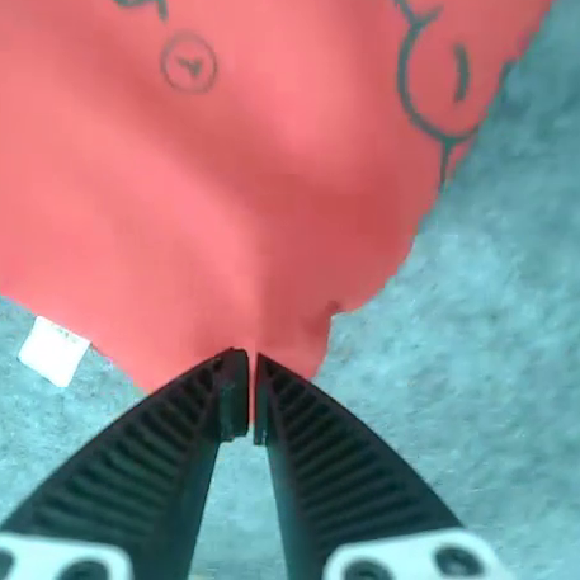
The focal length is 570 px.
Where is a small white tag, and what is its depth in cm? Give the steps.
Pixel: (55, 349)
Endpoints: (25, 339), (77, 365)
Span in the image = √((77 − 25)² + (365 − 339)²) = 58 px
Real span ≈ 1.9 cm
Depth = focal length × real span / span in the image = 570 × 1.9 / 58 = 18.7 cm
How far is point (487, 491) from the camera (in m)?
0.218
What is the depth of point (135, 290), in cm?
16.4
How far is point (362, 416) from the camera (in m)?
0.200
